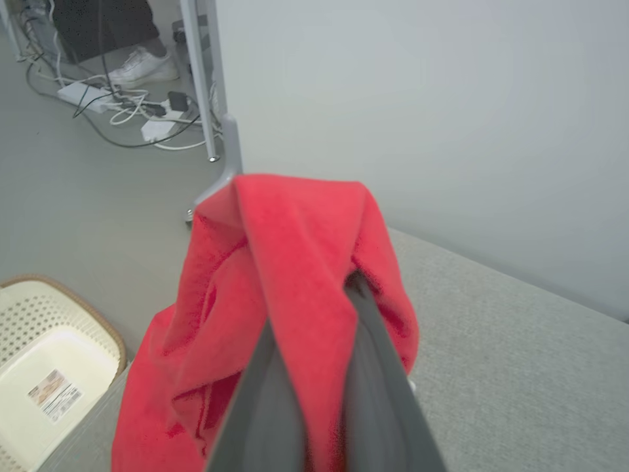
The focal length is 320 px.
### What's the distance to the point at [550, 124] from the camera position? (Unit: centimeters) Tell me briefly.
Depth: 43.4 cm.

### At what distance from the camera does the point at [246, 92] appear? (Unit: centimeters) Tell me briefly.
Maybe 68.1 cm.

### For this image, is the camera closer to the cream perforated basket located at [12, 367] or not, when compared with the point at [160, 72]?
yes

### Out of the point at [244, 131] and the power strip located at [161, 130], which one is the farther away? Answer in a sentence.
The power strip located at [161, 130] lies farther out.

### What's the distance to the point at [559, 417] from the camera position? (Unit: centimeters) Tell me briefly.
Roughly 26.1 cm from the viewpoint.

